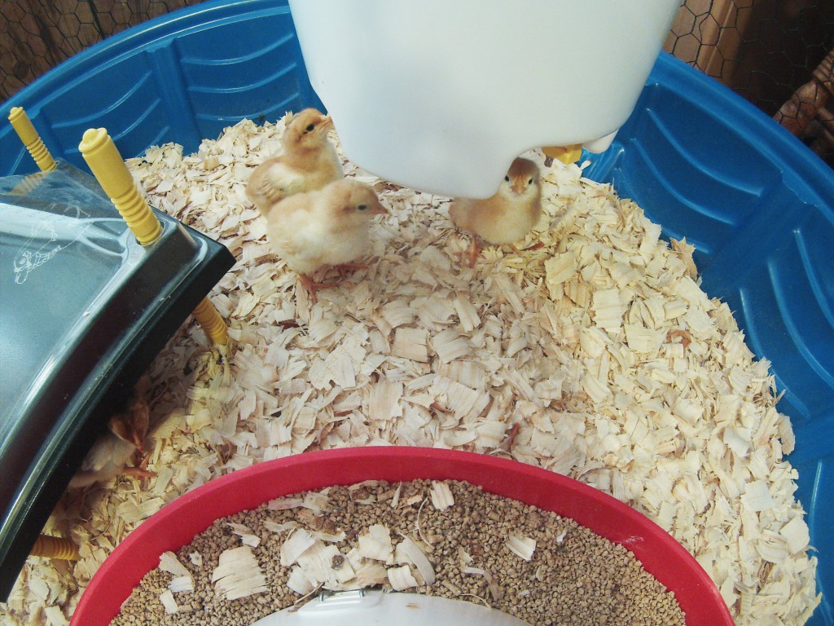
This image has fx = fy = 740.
Of the fluffy yellow chick near (323,228) and the yellow corrugated tube near (119,184), the camera is closer to the yellow corrugated tube.
Of the point at (360,363) and the point at (644,169), nearest the camera position is the point at (360,363).
The z-distance from the camera to the point at (455,311) is 0.610 m.
Measured point to point, the fluffy yellow chick near (323,228) and the yellow corrugated tube near (119,184) are 0.156 m apart.
